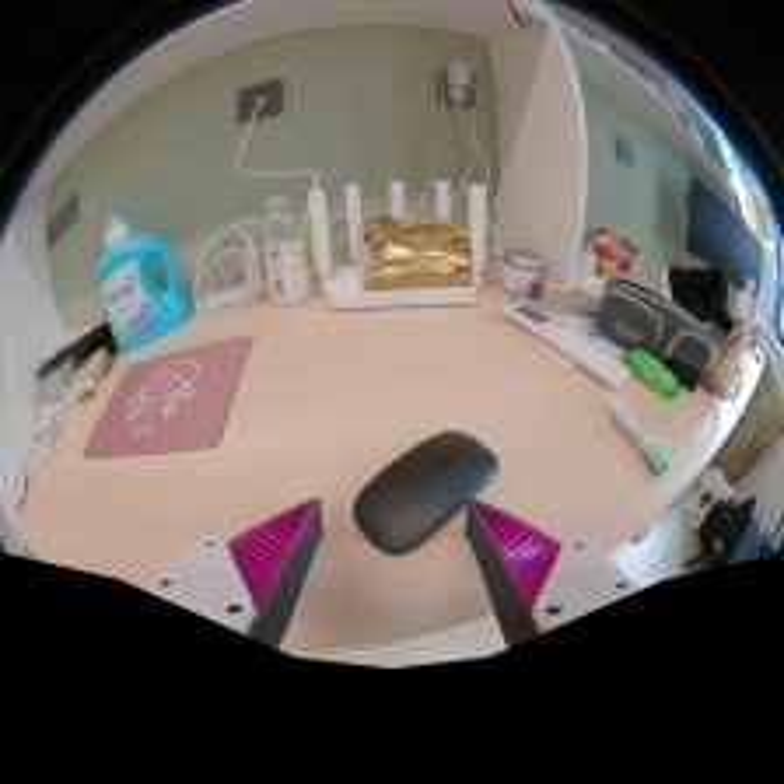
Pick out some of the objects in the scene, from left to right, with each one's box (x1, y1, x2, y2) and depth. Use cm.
1. pink mouse pad: [84, 336, 252, 458], 30.5 cm
2. clear plastic bottle: [262, 196, 312, 304], 41.1 cm
3. white wifi router: [308, 182, 486, 308], 43.9 cm
4. black computer mouse: [354, 430, 497, 553], 20.4 cm
5. gold foil package: [360, 217, 472, 290], 39.7 cm
6. small white jar: [500, 248, 542, 298], 42.8 cm
7. white remote control: [504, 301, 630, 388], 37.3 cm

